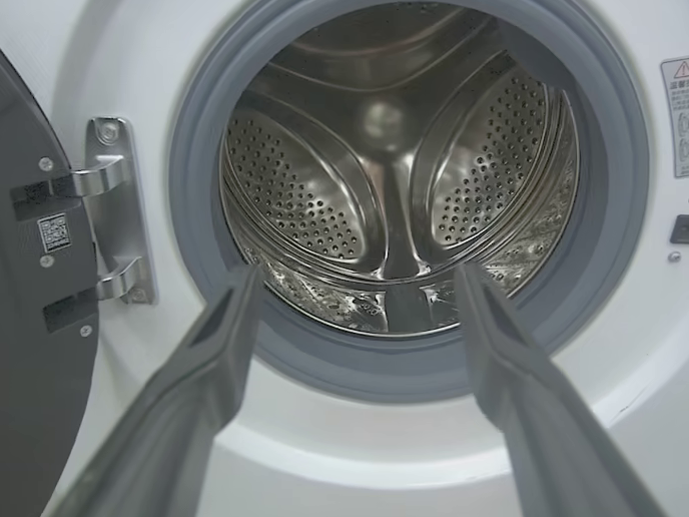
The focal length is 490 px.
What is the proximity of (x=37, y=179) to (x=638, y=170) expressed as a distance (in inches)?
14.97

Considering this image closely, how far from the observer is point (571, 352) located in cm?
40.0

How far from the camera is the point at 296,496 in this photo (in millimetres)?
452

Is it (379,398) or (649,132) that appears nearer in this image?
(649,132)

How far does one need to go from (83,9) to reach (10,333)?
19.3 centimetres

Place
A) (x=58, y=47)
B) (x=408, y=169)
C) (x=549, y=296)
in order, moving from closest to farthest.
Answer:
1. (x=58, y=47)
2. (x=549, y=296)
3. (x=408, y=169)

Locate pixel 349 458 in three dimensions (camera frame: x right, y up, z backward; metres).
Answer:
(0.004, -0.182, -0.454)

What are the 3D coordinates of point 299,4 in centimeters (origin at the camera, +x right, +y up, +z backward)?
(-2.7, 15.4, -29.5)

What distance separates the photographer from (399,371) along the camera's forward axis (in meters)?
0.43

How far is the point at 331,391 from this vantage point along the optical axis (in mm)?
421

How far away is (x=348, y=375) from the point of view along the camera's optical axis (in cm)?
41.8

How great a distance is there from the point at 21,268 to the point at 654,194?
1.352 feet

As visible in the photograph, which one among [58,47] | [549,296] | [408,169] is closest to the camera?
[58,47]

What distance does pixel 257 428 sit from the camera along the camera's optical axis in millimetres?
444

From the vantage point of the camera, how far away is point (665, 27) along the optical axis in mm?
290

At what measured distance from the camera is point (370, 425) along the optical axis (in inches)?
17.33

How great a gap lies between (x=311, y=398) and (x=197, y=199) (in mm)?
194

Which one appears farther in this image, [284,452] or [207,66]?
[284,452]

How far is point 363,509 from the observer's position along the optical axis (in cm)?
45.8

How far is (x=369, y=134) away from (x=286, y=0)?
0.43m

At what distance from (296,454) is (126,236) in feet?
0.78

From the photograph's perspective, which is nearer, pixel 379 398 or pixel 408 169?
pixel 379 398

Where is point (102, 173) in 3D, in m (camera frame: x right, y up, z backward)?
(-0.155, 0.055, -0.321)
